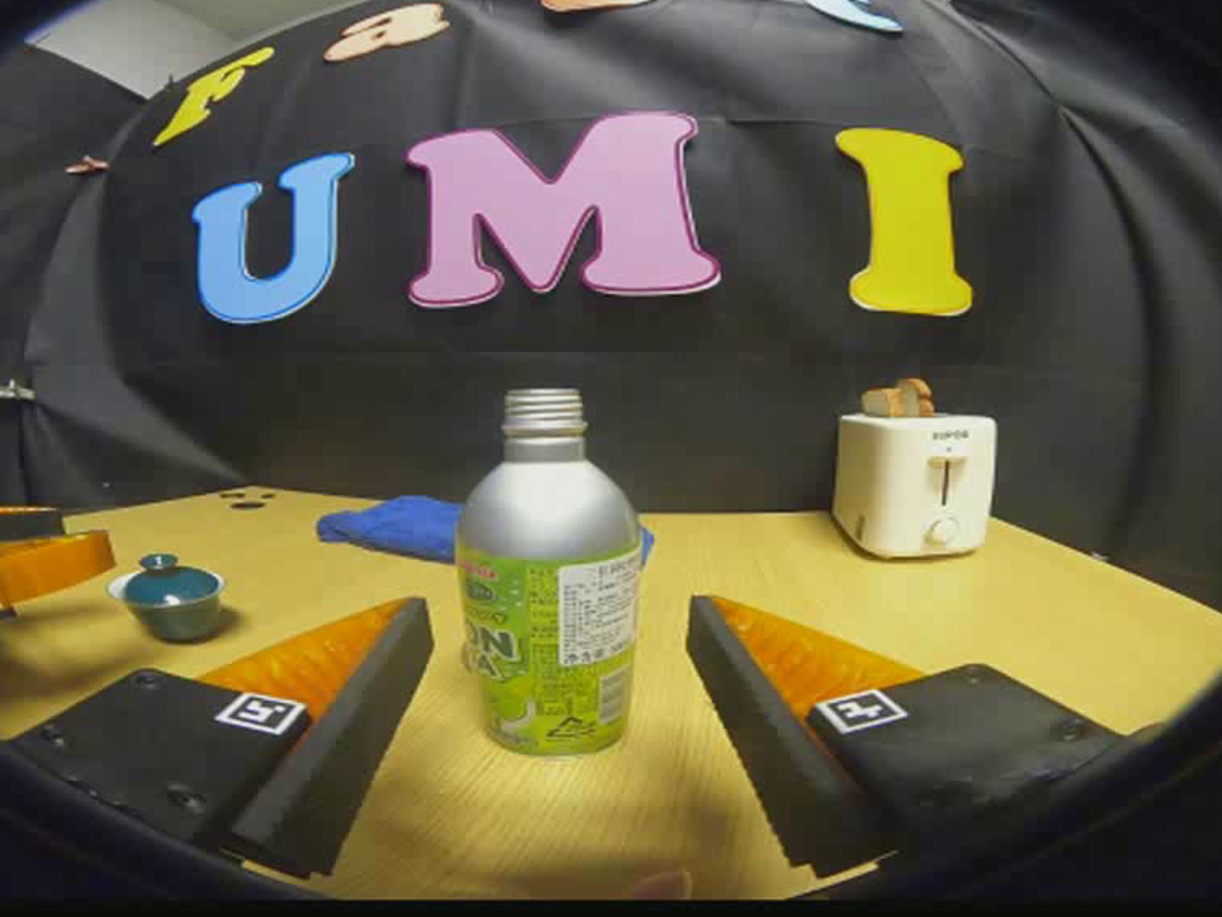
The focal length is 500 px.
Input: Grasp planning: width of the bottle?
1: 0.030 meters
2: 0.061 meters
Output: 2
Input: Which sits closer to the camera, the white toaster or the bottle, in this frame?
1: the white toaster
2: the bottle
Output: 2
